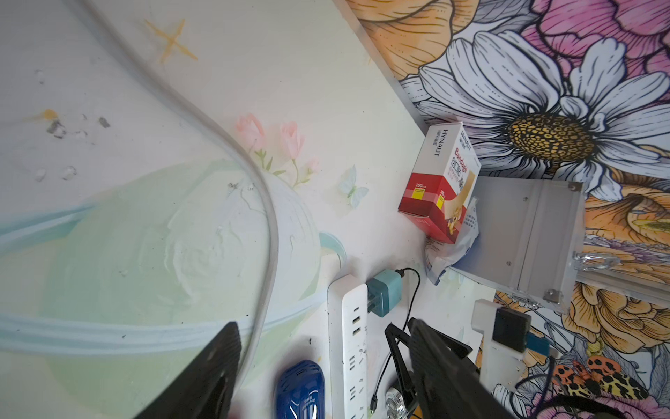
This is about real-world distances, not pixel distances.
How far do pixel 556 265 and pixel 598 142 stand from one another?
147mm

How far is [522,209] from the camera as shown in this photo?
34.8 centimetres

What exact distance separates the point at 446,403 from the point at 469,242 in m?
0.338

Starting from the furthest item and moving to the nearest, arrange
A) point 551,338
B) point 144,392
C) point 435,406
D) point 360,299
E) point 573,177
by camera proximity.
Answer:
point 551,338, point 573,177, point 360,299, point 144,392, point 435,406

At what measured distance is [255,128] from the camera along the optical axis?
19.0cm

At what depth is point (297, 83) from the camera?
8.16 inches

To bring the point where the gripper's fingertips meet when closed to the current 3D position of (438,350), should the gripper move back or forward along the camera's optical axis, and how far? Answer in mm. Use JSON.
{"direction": "back", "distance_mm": 19}

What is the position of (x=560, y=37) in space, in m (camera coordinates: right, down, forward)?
(0.196, -0.129, 0.196)

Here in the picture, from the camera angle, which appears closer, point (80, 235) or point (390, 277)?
point (80, 235)

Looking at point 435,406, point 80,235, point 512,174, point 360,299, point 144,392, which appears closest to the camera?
point 435,406

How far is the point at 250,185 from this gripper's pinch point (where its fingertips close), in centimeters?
13.4

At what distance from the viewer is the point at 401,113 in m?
0.300

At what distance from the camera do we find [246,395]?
0.722 feet

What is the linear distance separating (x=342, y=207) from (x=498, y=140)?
256mm

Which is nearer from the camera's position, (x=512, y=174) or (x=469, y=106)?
(x=469, y=106)

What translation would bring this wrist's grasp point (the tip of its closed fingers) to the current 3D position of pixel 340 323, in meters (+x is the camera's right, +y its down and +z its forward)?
(0.013, 0.073, 0.160)

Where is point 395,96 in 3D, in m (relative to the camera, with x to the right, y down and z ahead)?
(0.083, -0.122, 0.288)

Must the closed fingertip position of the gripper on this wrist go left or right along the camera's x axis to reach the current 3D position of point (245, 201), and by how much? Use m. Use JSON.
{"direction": "left", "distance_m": 0.068}

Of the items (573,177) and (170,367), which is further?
(573,177)

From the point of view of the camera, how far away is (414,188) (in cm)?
32.2

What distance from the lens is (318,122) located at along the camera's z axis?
0.226m

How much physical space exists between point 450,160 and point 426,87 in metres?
0.095

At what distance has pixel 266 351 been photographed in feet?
0.744

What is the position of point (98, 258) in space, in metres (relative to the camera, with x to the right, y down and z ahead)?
(-0.139, 0.032, 0.143)

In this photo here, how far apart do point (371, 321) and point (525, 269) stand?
8.81 inches

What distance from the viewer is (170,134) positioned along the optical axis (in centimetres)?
15.6

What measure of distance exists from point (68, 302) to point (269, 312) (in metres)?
0.136
